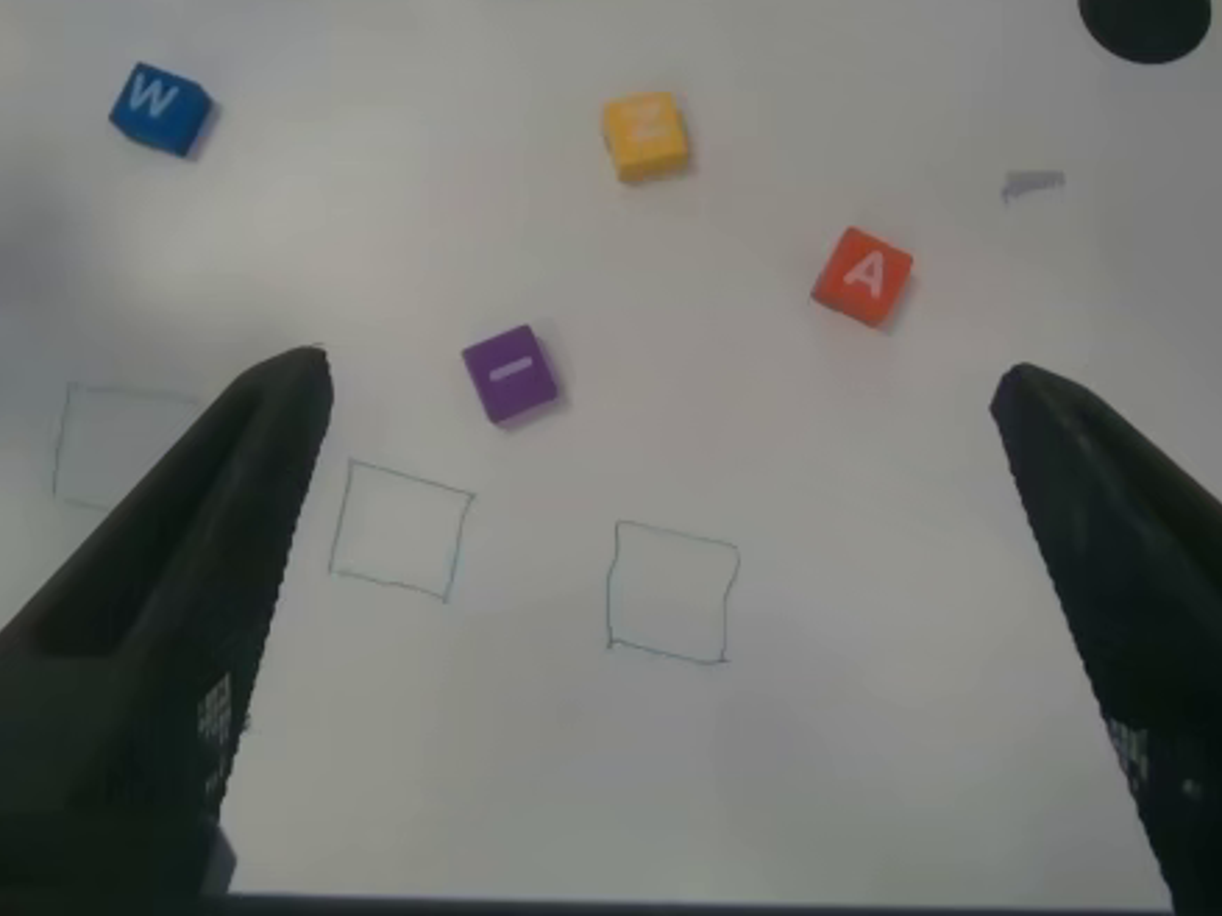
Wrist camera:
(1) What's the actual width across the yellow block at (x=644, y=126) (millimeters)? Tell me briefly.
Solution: I'd put it at 32 millimetres.
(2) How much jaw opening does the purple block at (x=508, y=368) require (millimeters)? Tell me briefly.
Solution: About 29 millimetres, judging by the image.
